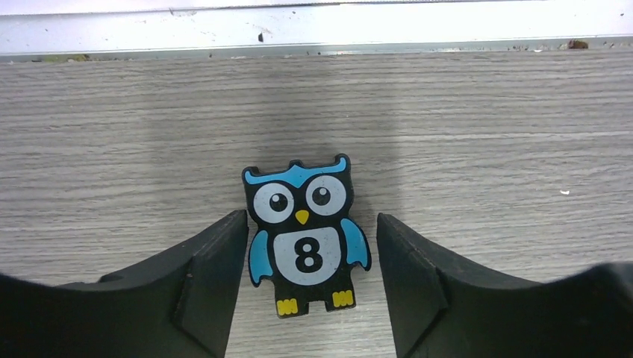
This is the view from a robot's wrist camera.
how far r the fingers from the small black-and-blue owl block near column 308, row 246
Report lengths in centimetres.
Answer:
The fingertips are 1.4 cm from the small black-and-blue owl block near column 308, row 246.
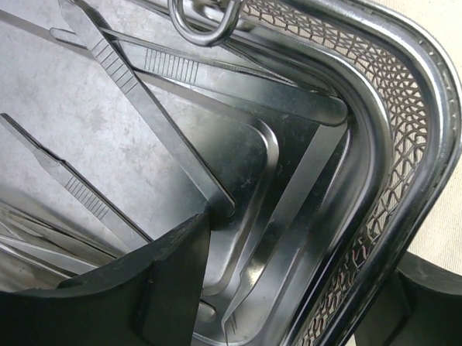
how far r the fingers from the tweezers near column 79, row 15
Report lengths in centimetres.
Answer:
The fingertips are 11.8 cm from the tweezers near column 79, row 15.
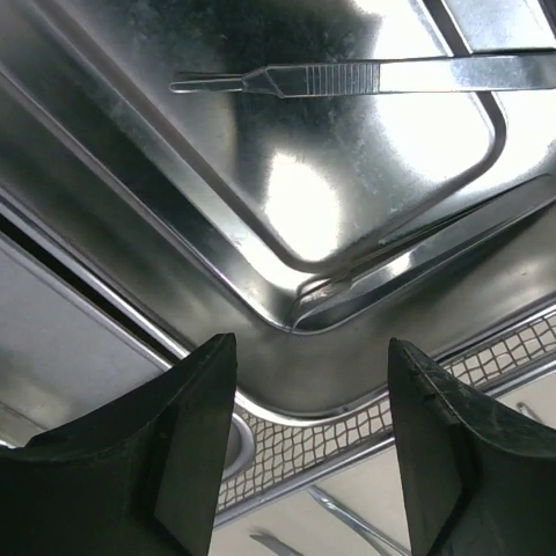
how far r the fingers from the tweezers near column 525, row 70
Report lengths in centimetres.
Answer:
The fingertips are 11.1 cm from the tweezers near column 525, row 70.
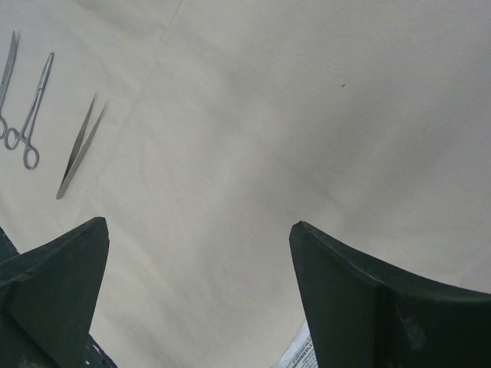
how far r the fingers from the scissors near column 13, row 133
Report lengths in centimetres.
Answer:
The fingertips are 36.4 cm from the scissors near column 13, row 133.
